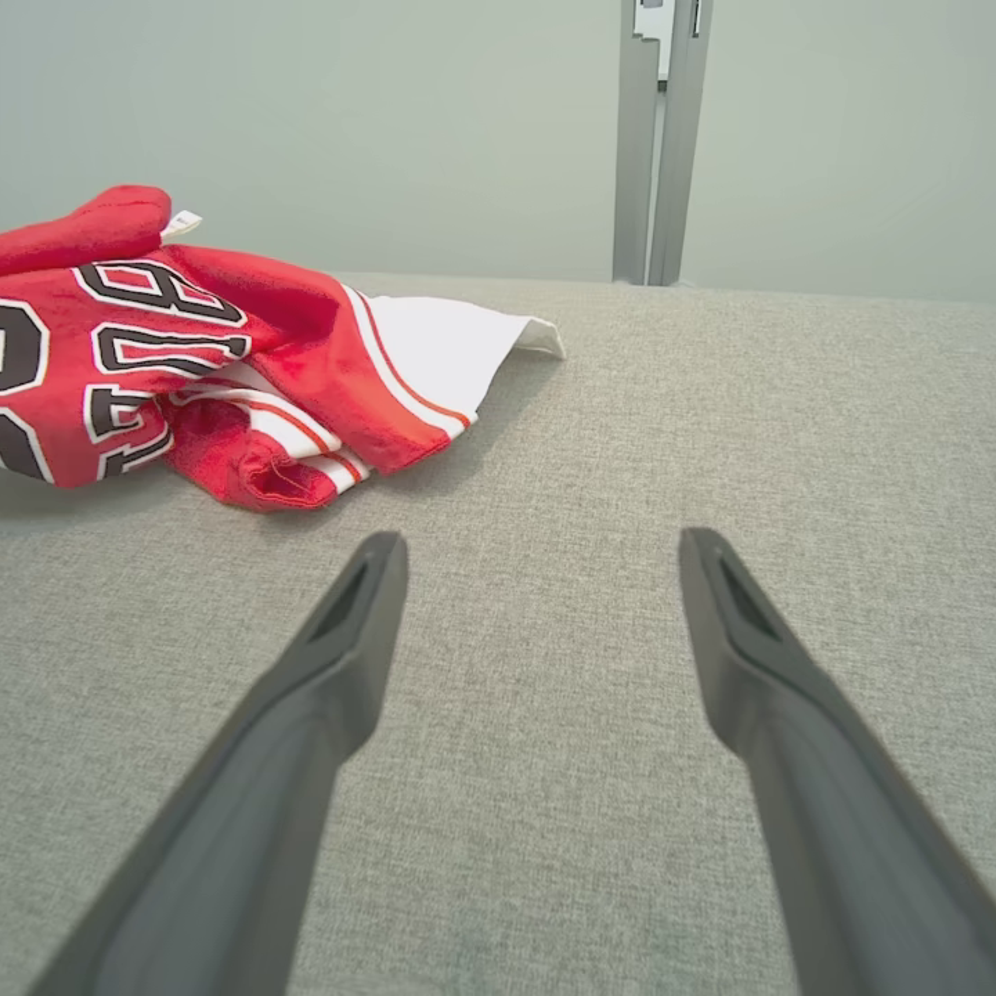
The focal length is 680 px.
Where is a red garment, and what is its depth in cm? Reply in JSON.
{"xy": [40, 343], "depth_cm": 26.4}
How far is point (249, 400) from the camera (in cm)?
27.7
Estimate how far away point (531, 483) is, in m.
0.292
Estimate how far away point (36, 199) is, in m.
0.832
